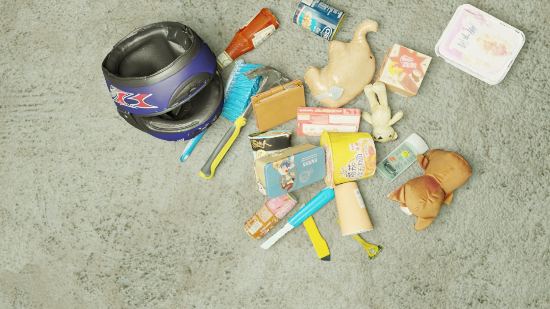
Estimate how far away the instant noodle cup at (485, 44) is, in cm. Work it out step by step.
Opposite edges: (446, 26), (513, 62)
Physical size across the view ≈ 18.1 cm
Apparent size = √((513 − 446)² + (62 − 26)²) = 76 px
Focal length ≈ 390 px
Depth = focal length × physical size / apparent size = 390 × 18.1 / 76 = 92.9 cm
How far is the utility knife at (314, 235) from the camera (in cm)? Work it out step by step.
Opposite edges: (307, 217), (328, 260)
Physical size across the view ≈ 12.3 cm
Apparent size = √((328 − 307)² + (260 − 217)²) = 48 px
Depth = focal length × physical size / apparent size = 390 × 12.3 / 48 = 99.9 cm
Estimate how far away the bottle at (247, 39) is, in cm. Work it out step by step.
Opposite edges: (217, 65), (274, 15)
Physical size across the view ≈ 18.9 cm
Apparent size = √((274 − 217)² + (65 − 15)²) = 76 px
Depth = focal length × physical size / apparent size = 390 × 18.9 / 76 = 97.0 cm
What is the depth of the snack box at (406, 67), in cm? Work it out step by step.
Opposite edges: (411, 49), (393, 92)
Physical size across the view ≈ 11.3 cm
Apparent size = √((411 − 393)² + (92 − 49)²) = 47 px
Depth = focal length × physical size / apparent size = 390 × 11.3 / 47 = 93.8 cm
